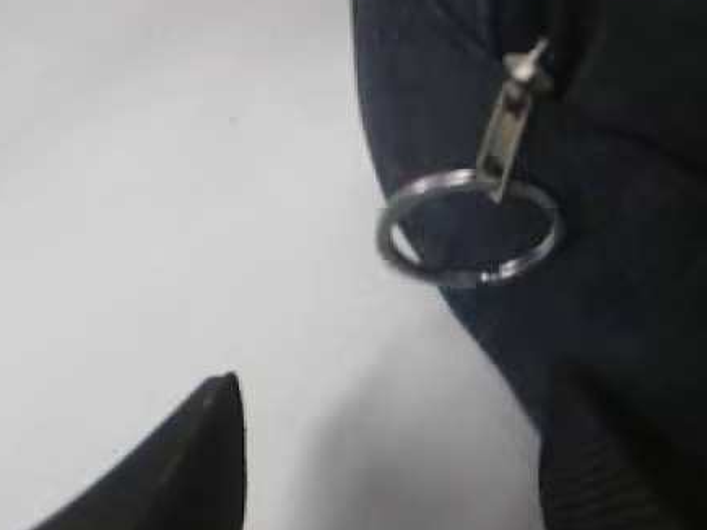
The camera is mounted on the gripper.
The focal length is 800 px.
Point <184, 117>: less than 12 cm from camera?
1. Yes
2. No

2. No

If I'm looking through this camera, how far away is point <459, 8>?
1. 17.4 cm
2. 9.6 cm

2. 9.6 cm

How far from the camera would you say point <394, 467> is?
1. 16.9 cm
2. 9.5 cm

1. 16.9 cm

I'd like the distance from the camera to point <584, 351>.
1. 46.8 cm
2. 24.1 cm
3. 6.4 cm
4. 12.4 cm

4. 12.4 cm

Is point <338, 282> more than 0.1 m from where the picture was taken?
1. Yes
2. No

1. Yes

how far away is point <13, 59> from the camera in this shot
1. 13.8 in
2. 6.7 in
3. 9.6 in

3. 9.6 in

